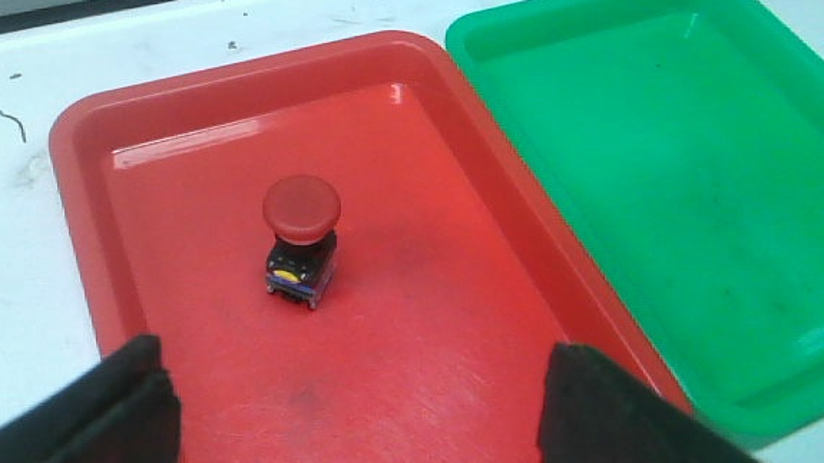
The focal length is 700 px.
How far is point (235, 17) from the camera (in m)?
0.535
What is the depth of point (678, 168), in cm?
48.0
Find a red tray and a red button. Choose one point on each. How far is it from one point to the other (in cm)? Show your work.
Red tray: pixel (360, 460), depth ≈ 34.7 cm
Red button: pixel (300, 202), depth ≈ 34.2 cm
Gap in the image plane ≈ 13.0 cm
Depth gap = 34.7 - 34.2 = 0.5 cm
Total distance = √(gap in the image plane² + depth gap²) = √(13.0² + 0.5²) = 13.0 cm
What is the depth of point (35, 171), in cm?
43.5
